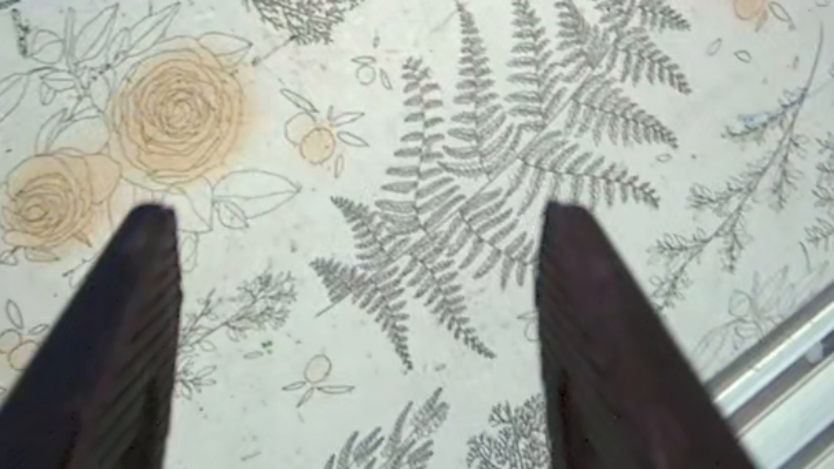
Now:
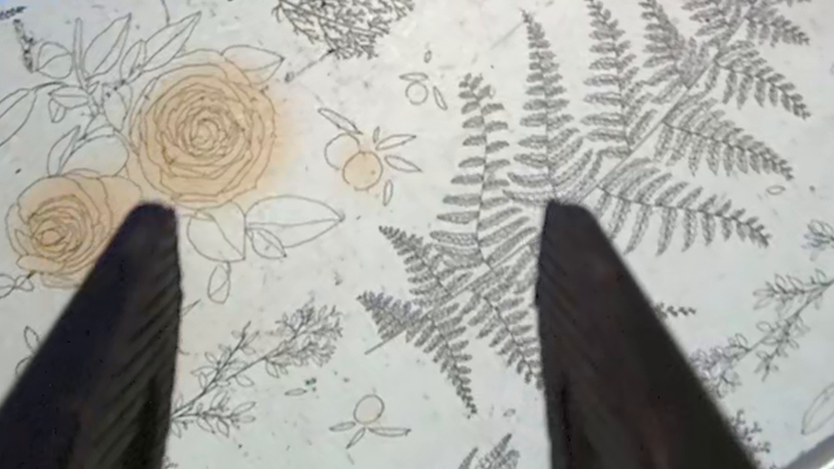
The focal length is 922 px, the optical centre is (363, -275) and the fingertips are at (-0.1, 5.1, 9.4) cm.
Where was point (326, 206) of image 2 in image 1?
[284, 179]
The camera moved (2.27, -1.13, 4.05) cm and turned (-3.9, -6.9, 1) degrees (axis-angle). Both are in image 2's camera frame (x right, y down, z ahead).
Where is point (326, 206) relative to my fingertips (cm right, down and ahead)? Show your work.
In image 1: (284, 179)
Lens distortion: small
Without the rotation = (284, 179) rotated by (3.9, 6.9, -1) degrees = (403, 103)
Parallax in y = 103 − 206 = -103 px
Pixels from centre = 103 − (-275) = 378 px
Depth = (focal length × move down − pixels from centre × move ahead) ÷ parallax = (922 × (-1.13) − 378 × 4.05) ÷ (-103) = (-1041.86 − 1530.9) ÷ (-103) = -2572.76 ÷ (-103) = 25.0 cm
Right of the camera ≈ -1.0 cm
Down from the camera ≈ 12.2 cm
From the fingertips = (right, down, depth) − fingertips = (-1.0, 12.2, 25.0) − (-0.1, 5.1, 9.4) = (-0.9, 7.1, 15.6) cm
Is that point where the fingertips would close? no
